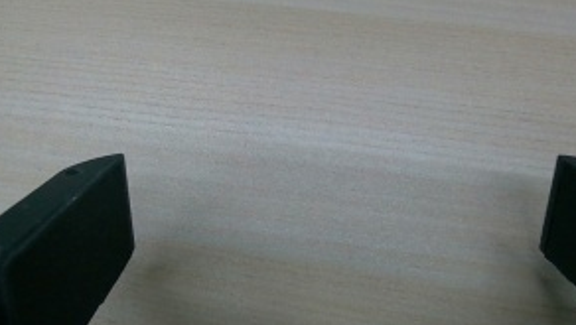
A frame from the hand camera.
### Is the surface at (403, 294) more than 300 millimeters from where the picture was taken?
No

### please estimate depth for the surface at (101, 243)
Roughly 82 millimeters from the viewpoint.

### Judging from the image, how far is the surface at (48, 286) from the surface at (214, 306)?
My estimate is 67 millimeters.

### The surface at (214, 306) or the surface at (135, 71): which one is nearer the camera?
The surface at (214, 306) is closer to the camera.

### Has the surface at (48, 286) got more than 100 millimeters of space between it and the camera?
No

